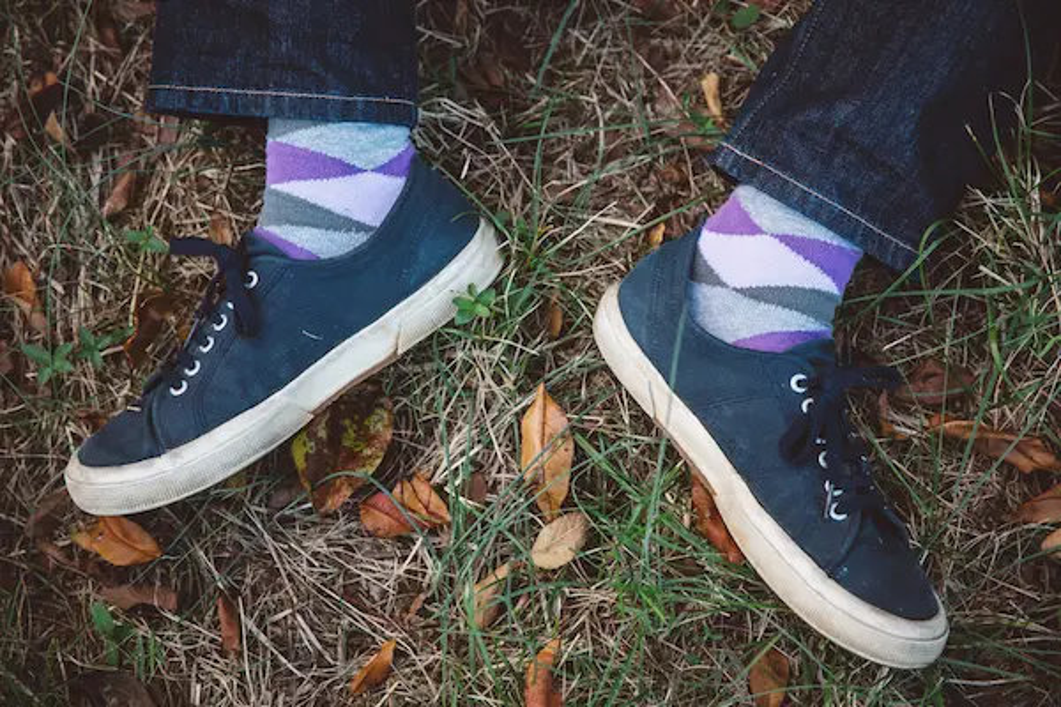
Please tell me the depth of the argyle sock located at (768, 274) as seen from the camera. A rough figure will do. 73cm or so.
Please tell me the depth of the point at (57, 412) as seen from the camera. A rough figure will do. 81cm or so.
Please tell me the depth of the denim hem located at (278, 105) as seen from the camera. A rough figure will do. 71cm or so.
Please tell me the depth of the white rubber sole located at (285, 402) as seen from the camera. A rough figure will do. 76cm or so.
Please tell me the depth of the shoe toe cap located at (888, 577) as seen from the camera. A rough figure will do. 71cm or so.
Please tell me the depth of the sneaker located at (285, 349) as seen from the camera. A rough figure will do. 75cm or so.
